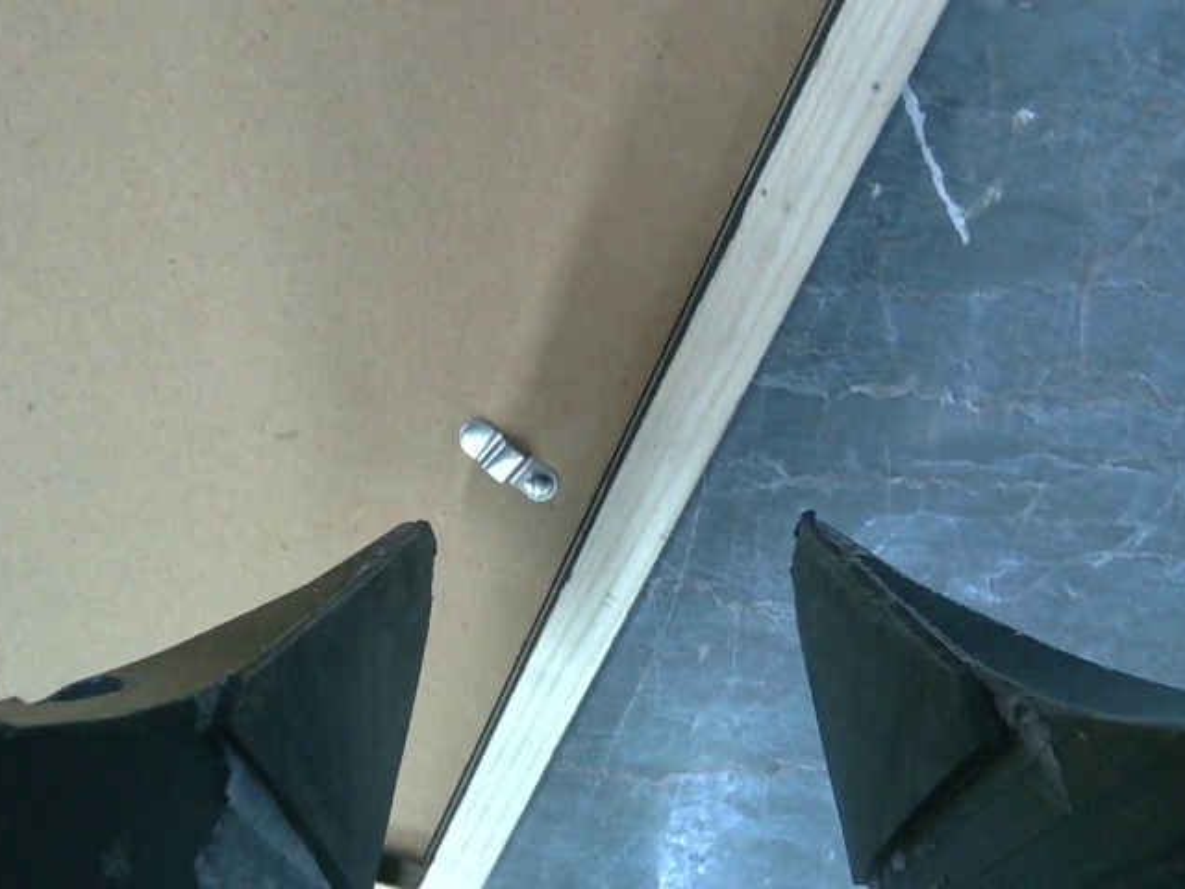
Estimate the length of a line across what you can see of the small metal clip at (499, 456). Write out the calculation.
Physical size ≈ 2.3 cm
Opposite edges: (461, 428), (552, 495)
Size in the image = √((552 - 461)² + (495 - 428)²) = 113 px
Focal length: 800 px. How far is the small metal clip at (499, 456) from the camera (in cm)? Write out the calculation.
Depth = focal length × physical size / size in the image = 800 × 2.3 / 113 = 16.3 cm
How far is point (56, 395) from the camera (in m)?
0.160
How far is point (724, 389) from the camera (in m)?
0.151
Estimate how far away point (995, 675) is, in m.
0.077
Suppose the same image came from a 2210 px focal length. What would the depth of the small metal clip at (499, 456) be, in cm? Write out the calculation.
Depth = focal length × physical size / size in the image = 2210 × 2.3 / 113 = 45.0 cm
